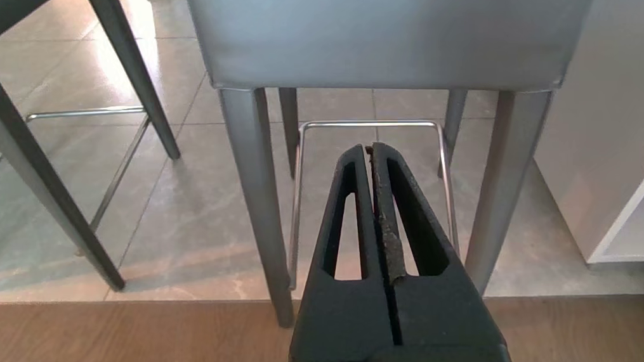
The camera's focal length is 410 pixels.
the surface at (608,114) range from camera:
688 mm
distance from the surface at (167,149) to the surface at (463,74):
964 mm
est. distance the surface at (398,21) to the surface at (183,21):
1761 mm
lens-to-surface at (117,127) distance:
1339 mm
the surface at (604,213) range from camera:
712 mm
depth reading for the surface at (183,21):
1885 mm
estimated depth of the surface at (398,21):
384 mm
